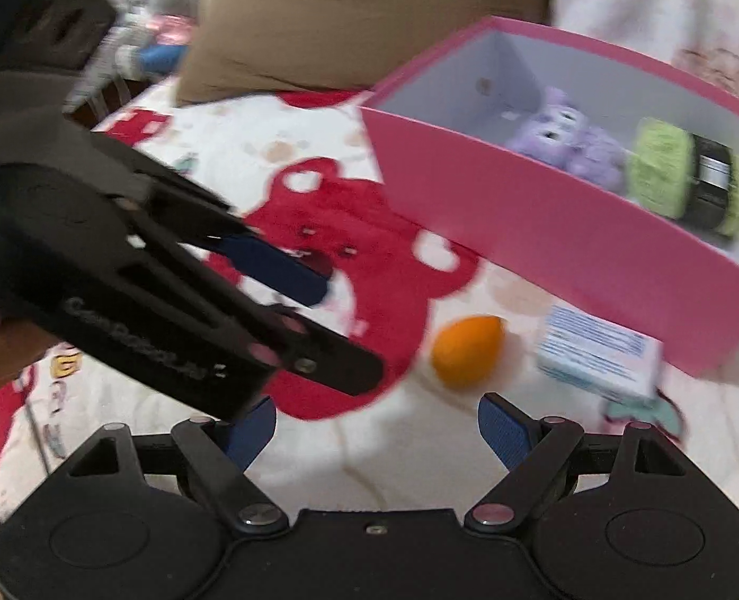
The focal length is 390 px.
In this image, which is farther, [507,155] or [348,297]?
[348,297]

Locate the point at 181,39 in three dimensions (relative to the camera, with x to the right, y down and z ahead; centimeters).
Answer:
(-56.4, -78.3, 89.0)

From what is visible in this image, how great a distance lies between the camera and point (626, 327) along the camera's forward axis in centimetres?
21.3

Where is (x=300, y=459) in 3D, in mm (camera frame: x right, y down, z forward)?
(-44, 101, 233)

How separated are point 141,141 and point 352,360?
25.46 inches

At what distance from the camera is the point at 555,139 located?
29.4 cm

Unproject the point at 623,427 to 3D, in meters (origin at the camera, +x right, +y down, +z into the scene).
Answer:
(0.157, 0.078, 0.198)

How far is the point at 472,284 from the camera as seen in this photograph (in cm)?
28.2

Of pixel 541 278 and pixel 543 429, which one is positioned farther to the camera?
pixel 541 278

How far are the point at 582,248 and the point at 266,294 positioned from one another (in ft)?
0.773

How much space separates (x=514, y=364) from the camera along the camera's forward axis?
242 mm

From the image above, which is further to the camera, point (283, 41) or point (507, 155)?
point (283, 41)

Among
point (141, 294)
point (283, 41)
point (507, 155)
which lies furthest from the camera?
point (283, 41)

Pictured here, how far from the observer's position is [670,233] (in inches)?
5.78

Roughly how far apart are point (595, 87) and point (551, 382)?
0.275 meters

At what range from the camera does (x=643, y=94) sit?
251 mm

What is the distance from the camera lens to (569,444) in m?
0.076

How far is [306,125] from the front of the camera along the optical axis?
454 mm

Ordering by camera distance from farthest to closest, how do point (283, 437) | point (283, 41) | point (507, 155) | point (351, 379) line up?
point (283, 41), point (283, 437), point (507, 155), point (351, 379)

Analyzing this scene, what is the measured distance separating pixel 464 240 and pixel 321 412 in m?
0.163

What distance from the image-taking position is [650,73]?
0.231 m

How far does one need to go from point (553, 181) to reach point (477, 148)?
0.048 m

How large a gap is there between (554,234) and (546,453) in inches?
6.81
